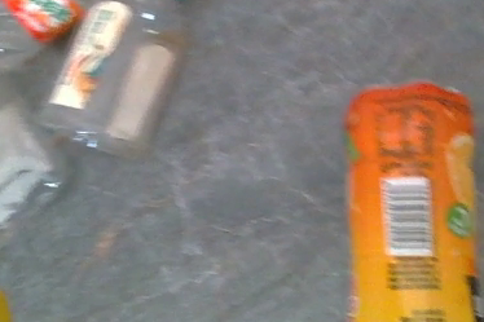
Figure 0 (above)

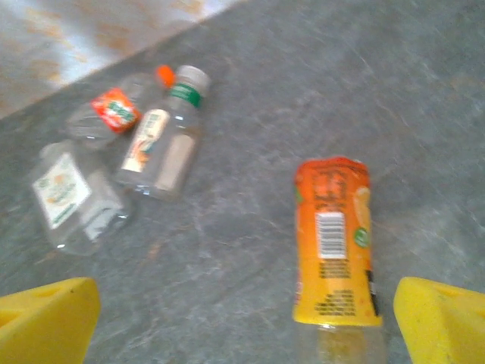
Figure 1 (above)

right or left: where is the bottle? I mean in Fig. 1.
Left

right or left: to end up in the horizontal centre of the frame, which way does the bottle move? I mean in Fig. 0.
Right

